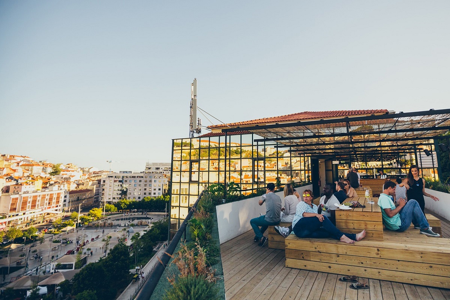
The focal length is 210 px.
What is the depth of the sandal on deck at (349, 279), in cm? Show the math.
Endpoints: (338, 279), (357, 279)
Actual size ≈ 25.8 cm
Apparent size = 357 − 338 = 19 px
Distance from the camera = focal length × actual size / apparent size = 210 × 25.8 / 19 = 285.2 cm
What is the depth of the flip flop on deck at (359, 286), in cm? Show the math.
Endpoints: (349, 287), (368, 285)
Actual size ≈ 23.8 cm
Apparent size = √((368 − 349)² + (287 − 285)²) = 19 px
Distance from the camera = focal length × actual size / apparent size = 210 × 23.8 / 19 = 263.1 cm
